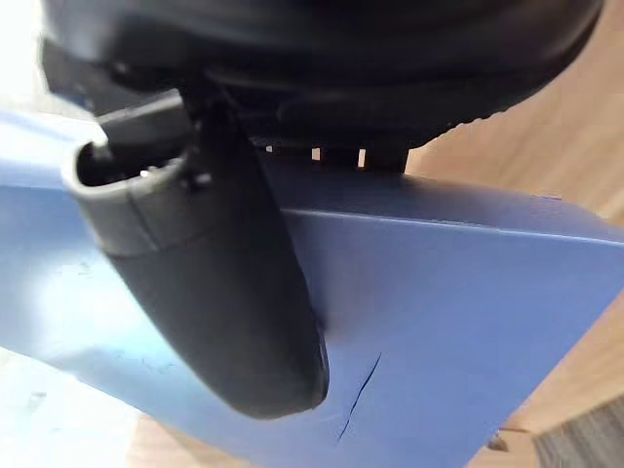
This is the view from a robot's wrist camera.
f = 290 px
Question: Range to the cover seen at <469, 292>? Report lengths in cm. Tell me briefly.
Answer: Estimated at 7.4 cm.

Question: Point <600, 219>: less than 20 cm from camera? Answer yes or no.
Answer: yes

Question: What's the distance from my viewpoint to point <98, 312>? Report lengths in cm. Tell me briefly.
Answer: 10.1 cm or so.

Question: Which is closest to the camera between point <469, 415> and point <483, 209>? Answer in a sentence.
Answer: The closer one is point <483, 209>.

